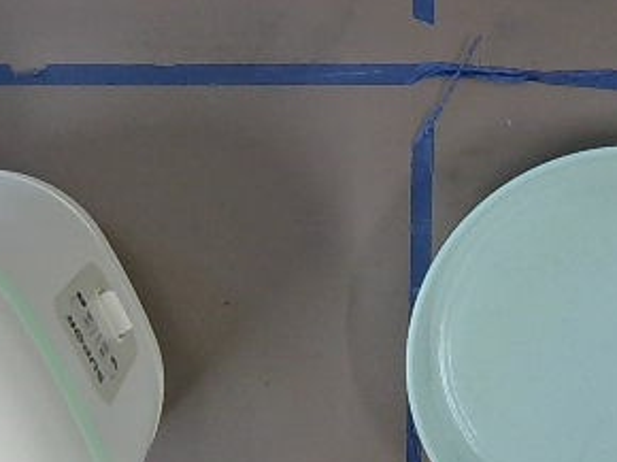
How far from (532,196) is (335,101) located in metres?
0.100

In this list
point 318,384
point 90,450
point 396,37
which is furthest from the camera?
point 318,384

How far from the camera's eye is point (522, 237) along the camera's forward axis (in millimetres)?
449

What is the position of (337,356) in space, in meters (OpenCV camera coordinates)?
(0.014, 0.060, 0.480)

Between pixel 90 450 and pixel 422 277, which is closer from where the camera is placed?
pixel 90 450

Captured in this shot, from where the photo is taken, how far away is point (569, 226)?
1.473ft

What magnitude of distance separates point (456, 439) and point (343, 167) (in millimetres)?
138

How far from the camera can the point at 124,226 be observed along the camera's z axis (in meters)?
0.470

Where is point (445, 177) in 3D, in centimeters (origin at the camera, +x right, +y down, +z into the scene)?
(6.4, -2.5, 45.8)

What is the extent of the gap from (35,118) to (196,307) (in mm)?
117

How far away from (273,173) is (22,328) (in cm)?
17.2

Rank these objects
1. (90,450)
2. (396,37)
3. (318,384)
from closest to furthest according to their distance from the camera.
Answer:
1. (90,450)
2. (396,37)
3. (318,384)

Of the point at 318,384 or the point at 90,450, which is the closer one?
the point at 90,450

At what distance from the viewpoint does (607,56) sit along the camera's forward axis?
44.2 centimetres

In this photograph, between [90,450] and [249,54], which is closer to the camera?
[90,450]

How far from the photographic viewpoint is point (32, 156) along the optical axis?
464mm

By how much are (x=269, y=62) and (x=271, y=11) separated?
0.023 m

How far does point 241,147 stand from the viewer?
0.459 m

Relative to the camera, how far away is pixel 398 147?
45.6cm

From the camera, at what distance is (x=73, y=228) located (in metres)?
0.415

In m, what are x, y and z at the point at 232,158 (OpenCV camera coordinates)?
(-0.035, -0.034, 0.460)

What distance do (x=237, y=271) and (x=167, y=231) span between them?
0.038 meters

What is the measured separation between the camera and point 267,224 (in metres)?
0.467
